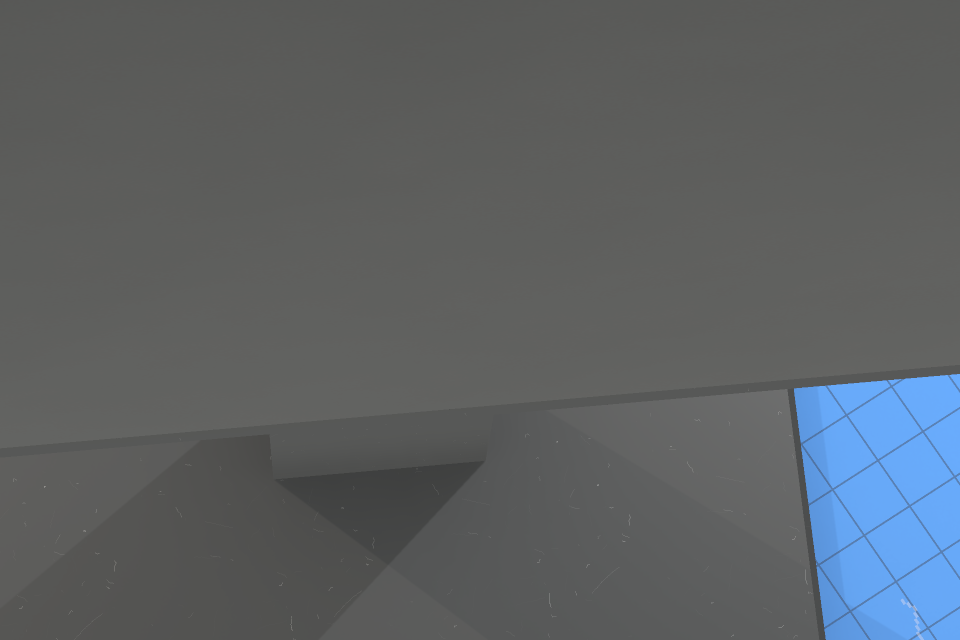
Straight-line distance, point column 30, row 339 to point column 591, row 220 in centimeters? A rough figure will do. Just the number.
12

What distance is point column 671, row 241 from the camera at in centimeters? A rough figure will do. Just the number.
66

What distance separates point column 583, row 329 from the camera in centimeters? A rough figure will do. Just the number.
72

distance camera point column 868, row 121
(in centimeters) A rough figure will do. Just the number.
60

